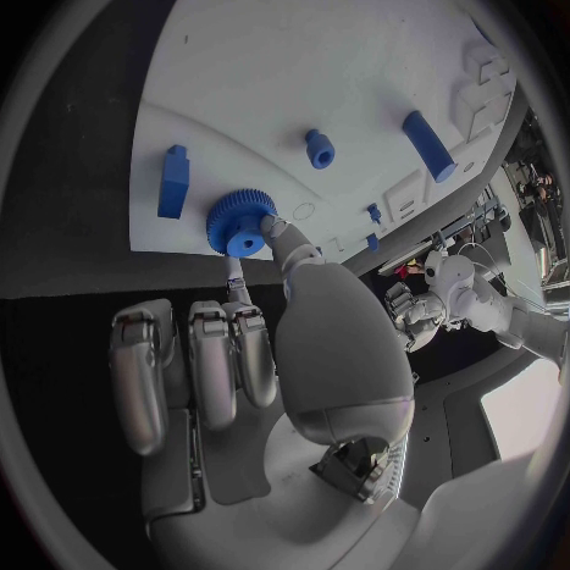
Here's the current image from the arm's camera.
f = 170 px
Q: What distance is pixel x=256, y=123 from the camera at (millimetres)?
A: I'd estimate 59 millimetres.
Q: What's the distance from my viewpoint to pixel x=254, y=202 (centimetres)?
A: That's 11.0 centimetres.
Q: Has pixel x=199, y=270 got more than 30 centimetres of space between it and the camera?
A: no
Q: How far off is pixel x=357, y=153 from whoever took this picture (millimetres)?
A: About 91 millimetres from the camera.
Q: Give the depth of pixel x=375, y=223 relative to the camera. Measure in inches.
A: The camera is 9.4 inches from pixel x=375, y=223.
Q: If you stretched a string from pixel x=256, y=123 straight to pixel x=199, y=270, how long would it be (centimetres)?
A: Roughly 16.9 centimetres in a straight line.
